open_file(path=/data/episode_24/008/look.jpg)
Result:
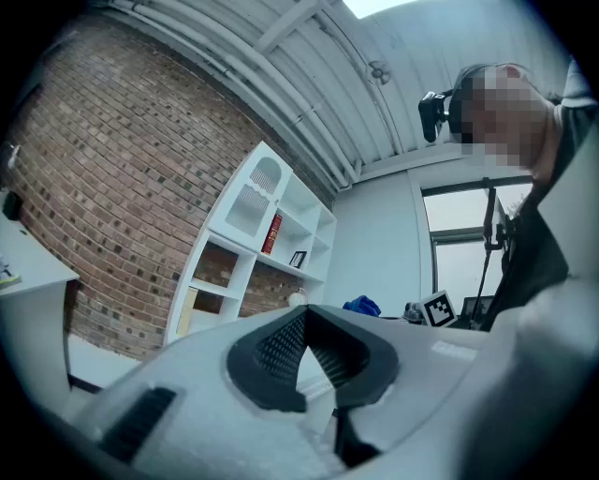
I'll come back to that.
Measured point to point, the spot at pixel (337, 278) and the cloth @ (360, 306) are 111.9 cm apart.
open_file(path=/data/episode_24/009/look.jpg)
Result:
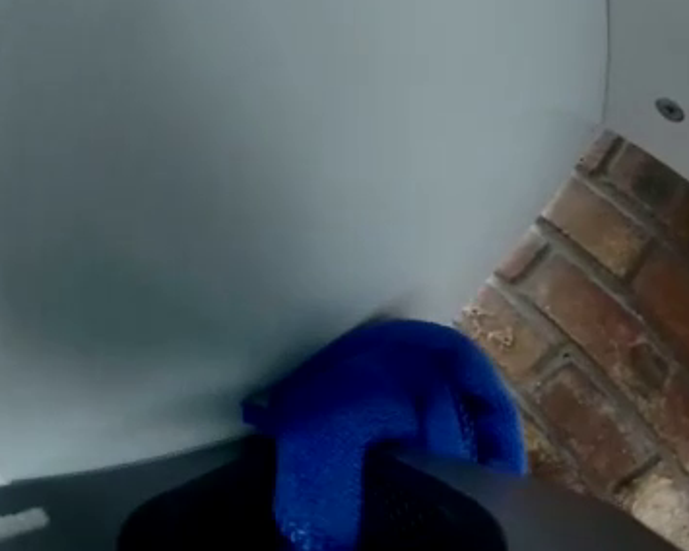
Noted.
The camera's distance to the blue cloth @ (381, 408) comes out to 8.5 cm.
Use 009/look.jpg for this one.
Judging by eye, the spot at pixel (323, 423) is 8.1 cm from the camera.
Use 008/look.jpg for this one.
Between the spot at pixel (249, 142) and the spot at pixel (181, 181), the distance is 68.8 cm.
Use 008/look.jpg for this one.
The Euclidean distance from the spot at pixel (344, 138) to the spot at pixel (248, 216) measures 160.3 cm.
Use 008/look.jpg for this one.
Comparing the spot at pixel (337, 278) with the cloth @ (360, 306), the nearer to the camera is the cloth @ (360, 306).
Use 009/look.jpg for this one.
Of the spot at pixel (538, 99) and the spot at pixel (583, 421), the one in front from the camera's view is the spot at pixel (538, 99).
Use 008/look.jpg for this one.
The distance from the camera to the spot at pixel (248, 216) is 73.2 cm.
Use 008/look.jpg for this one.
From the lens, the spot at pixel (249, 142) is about 107.3 cm away.
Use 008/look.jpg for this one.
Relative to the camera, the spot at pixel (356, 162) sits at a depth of 173.2 cm.
